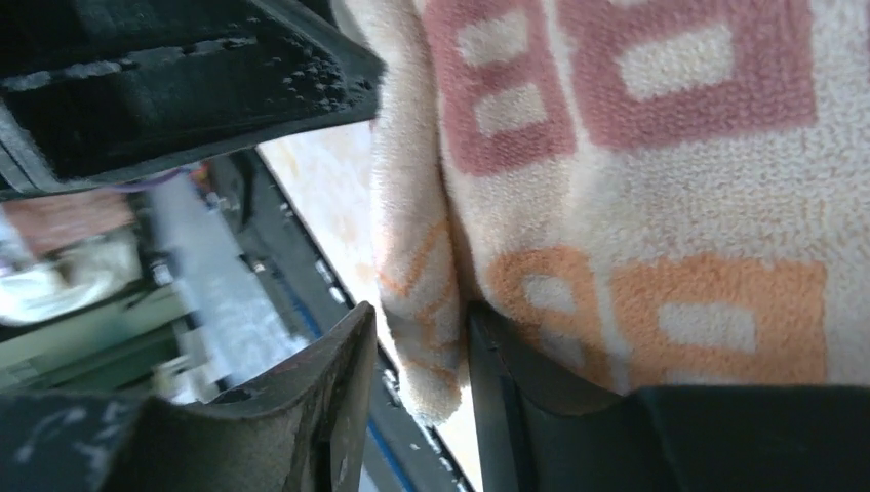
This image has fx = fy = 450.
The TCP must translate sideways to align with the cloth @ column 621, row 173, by 4 cm to the right.
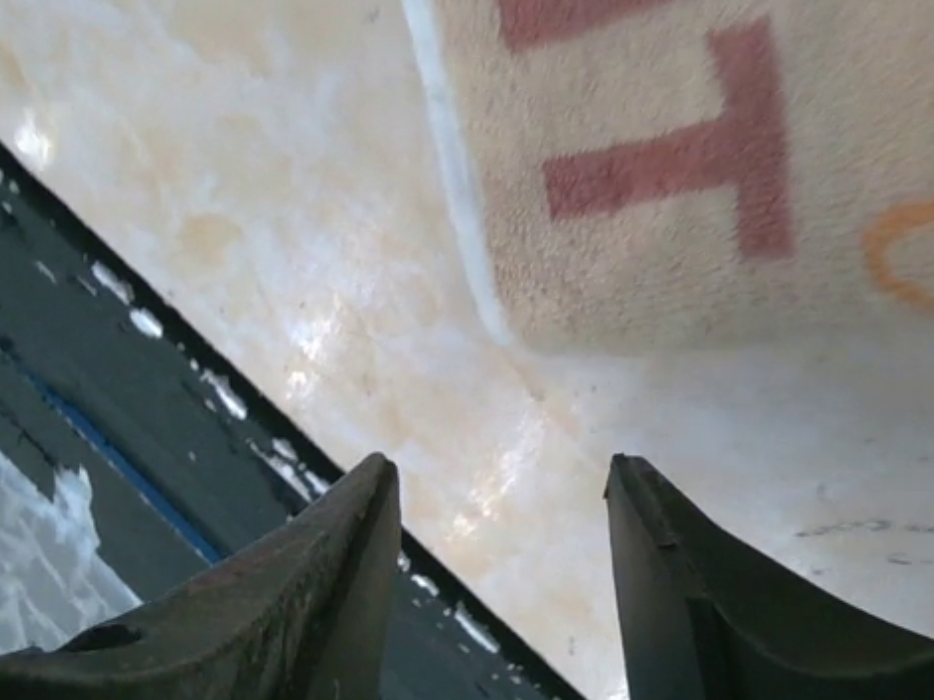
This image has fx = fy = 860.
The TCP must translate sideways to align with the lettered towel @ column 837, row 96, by 5 cm to the right.
